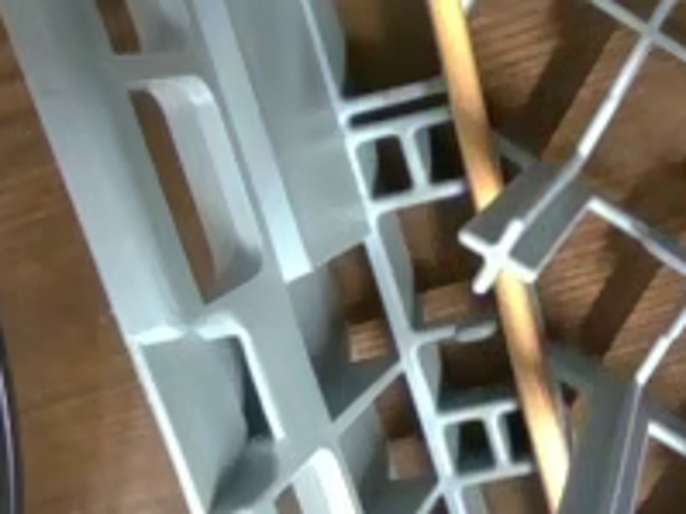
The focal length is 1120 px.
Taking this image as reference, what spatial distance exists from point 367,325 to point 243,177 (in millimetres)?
75

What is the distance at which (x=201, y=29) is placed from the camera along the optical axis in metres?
0.212

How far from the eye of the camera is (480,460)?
0.264m

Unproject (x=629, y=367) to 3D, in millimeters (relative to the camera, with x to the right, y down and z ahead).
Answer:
(68, 26, 263)

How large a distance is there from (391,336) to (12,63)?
0.361 feet

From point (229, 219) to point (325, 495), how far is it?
55 millimetres

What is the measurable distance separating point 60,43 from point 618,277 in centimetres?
13.6

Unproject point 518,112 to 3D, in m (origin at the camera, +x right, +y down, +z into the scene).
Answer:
(0.041, -0.033, 0.258)

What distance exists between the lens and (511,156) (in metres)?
0.249

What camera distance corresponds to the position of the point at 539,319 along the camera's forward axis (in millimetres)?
247

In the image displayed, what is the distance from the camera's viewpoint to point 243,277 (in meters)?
0.210

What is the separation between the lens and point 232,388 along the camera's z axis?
0.653ft

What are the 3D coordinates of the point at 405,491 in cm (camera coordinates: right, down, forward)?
(1.5, 5.5, 26.4)

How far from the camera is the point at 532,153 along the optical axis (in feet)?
0.849

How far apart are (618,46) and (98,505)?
0.183 m

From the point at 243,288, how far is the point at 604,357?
0.333 feet

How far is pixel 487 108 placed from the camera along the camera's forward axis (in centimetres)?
26.0

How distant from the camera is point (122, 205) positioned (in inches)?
7.12
